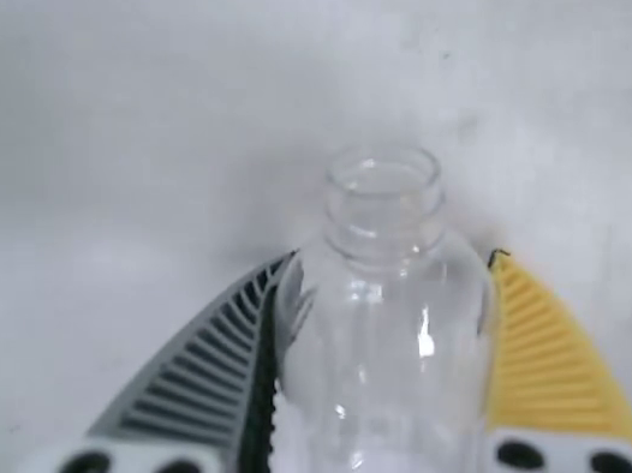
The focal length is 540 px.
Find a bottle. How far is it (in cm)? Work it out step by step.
Location: (387, 311)
Edges: (276, 309), (493, 309)
Apparent size = 493 − 276 = 217 px
Real size ≈ 4.3 cm
Depth = focal length × real size ÷ apparent size = 540 × 4.3 ÷ 217 = 10.7 cm
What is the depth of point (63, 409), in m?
0.162
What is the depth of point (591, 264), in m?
0.137
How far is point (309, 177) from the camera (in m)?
0.128
